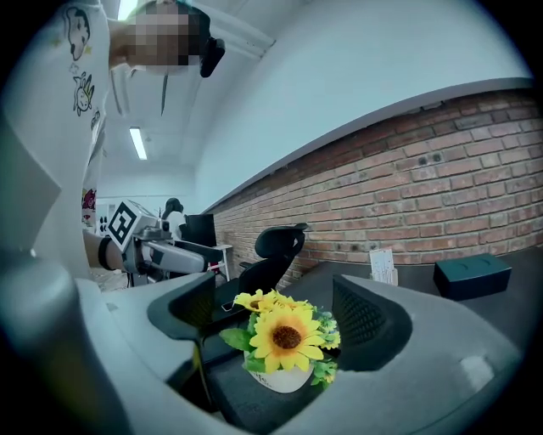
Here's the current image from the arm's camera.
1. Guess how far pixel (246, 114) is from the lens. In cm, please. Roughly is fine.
Pixel (246, 114) is at a depth of 104 cm.
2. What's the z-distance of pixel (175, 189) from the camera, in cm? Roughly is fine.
From the lens, pixel (175, 189) is about 294 cm away.
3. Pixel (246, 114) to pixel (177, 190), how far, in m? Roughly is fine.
Measured point to point, pixel (246, 114) and pixel (177, 190) are 3.00 m apart.
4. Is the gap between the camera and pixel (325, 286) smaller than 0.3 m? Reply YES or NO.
NO.
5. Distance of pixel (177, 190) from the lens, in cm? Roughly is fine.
Looking through the camera, pixel (177, 190) is about 298 cm away.
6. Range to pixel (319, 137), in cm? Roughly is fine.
The camera is separated from pixel (319, 137) by 55 cm.
